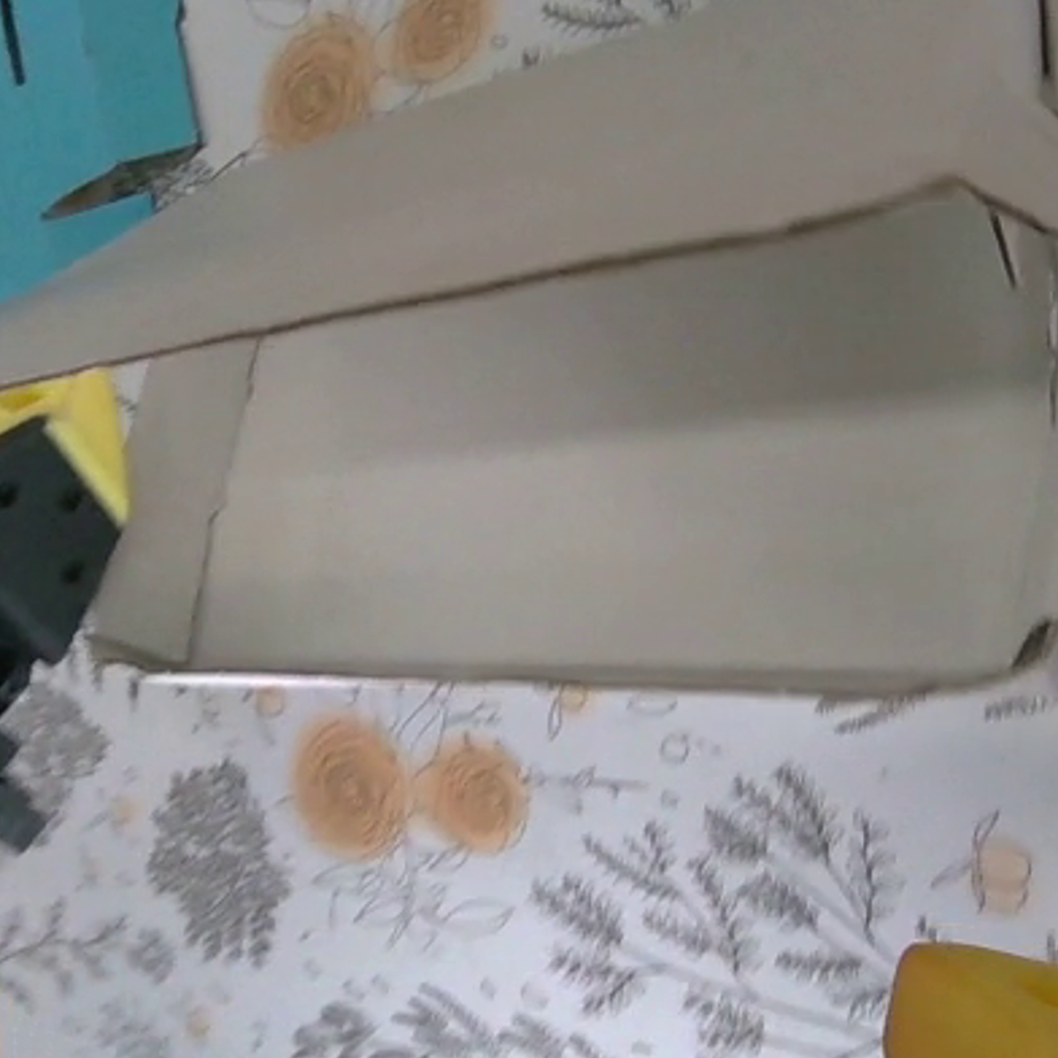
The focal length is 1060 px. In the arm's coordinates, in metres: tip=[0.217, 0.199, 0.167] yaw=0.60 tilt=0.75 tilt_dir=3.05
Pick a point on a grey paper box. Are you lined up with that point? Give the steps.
Grey paper box: at (635, 470)
Spot straight below the gripper: (864, 778)
Gap right in the image ≈ -0.046 m
Gap up in the image ≈ 0.068 m
Image right, in the arm's axes = (cos(yaw), sin(yaw)) = (cos(0.60), sin(0.60)) = (0.825, 0.565)
Image up, in the arm's axes = (-sin(yaw), cos(yaw)) = (-0.565, 0.825)
Move = gap right · image right + gap up · image up = -0.046 · (0.825, 0.565) + 0.068 · (-0.565, 0.825) = (-0.076, 0.030) m
Goal = tip + move = (0.217, 0.199) + (-0.076, 0.030) = (0.141, 0.229) m
Distance to move = √((-0.076)² + 0.030²) = 0.082 m
Lined up (within 0.02 m)? 0.082 ≥ 0.02, so no
